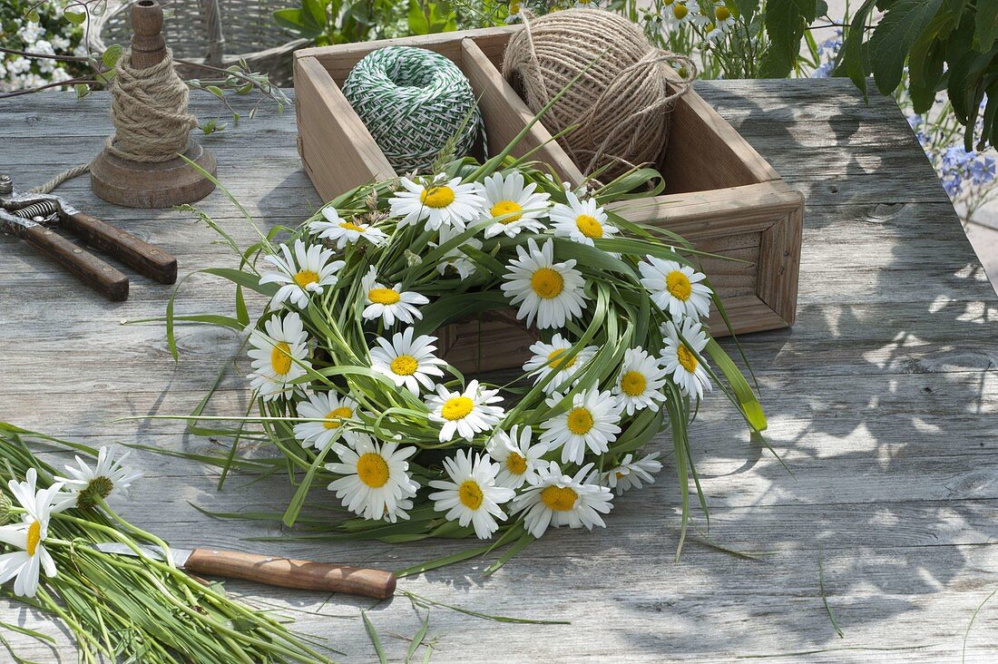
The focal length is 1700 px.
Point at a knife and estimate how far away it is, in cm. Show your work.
Position in the image: (270, 569)
Edges: (93, 545), (393, 587)
Size in the image = √((393 - 93)² + (587 - 545)²) = 303 px
Physical size ≈ 16.8 cm
Distance = focal length × physical size / size in the image = 1700 × 16.8 / 303 = 94.3 cm
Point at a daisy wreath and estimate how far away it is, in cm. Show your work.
Position in the image: (456, 424)
Edges: (171, 348), (716, 344)
Size in the image = √((716 - 171)² + (348 - 344)²) = 545 px
Physical size ≈ 31.7 cm
Distance = focal length × physical size / size in the image = 1700 × 31.7 / 545 = 98.9 cm
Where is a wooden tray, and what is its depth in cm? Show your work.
Position in the image: (689, 198)
Edges: (298, 102), (797, 249)
Size in the image = √((797 - 298)² + (249 - 102)²) = 520 px
Physical size ≈ 34.8 cm
Distance = focal length × physical size / size in the image = 1700 × 34.8 / 520 = 113.8 cm
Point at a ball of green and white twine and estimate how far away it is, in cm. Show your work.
Position in the image: (415, 106)
Edges: (357, 63), (470, 149)
Size in the image = √((470 - 357)² + (149 - 63)²) = 142 px
Physical size ≈ 9.9 cm
Distance = focal length × physical size / size in the image = 1700 × 9.9 / 142 = 118.5 cm
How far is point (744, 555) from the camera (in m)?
0.972
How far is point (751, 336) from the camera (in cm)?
114.3
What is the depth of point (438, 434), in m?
0.953
